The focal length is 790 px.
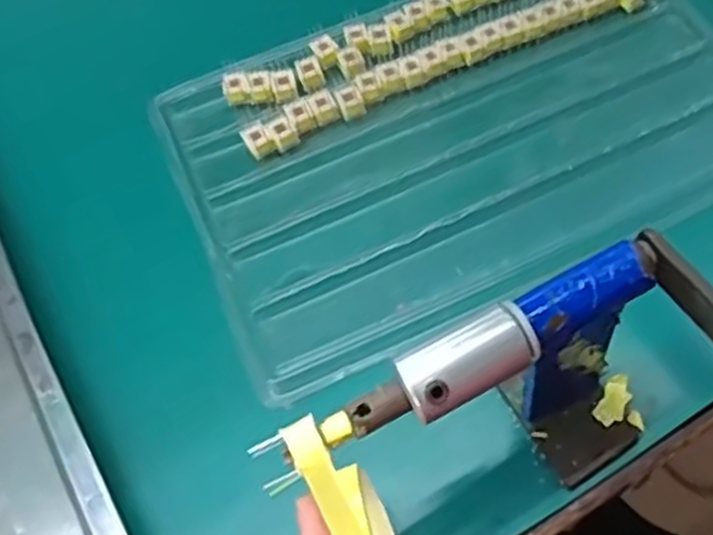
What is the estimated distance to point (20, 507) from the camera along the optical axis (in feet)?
1.26

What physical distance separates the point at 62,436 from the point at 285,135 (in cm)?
18.9

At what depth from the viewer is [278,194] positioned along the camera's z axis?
445 mm

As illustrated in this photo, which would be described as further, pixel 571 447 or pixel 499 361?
pixel 571 447

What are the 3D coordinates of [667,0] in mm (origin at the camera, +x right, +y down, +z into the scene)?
(195, -167, 468)

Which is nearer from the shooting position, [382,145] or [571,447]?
[571,447]

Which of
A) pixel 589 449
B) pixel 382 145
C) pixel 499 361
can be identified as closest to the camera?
pixel 499 361

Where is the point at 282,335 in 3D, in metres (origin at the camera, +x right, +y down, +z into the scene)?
(-0.036, 0.033, 0.400)

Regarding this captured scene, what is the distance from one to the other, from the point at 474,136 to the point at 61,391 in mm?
247

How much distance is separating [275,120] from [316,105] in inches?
0.97

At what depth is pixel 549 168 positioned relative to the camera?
42.6 centimetres

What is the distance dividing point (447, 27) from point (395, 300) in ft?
0.62

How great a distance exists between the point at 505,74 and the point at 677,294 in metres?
0.23

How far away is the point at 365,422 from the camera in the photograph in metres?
0.26

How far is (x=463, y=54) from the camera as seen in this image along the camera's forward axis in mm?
458

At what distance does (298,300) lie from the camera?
1.334 feet

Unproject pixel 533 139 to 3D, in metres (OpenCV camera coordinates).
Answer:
(0.100, -0.072, 0.435)

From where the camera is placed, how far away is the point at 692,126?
42.9cm

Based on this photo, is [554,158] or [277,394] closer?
[277,394]

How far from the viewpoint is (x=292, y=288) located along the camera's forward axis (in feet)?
1.34

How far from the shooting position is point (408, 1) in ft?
1.55

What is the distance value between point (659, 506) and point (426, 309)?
32.99 inches

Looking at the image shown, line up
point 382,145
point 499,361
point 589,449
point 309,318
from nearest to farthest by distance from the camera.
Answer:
point 499,361 < point 589,449 < point 309,318 < point 382,145
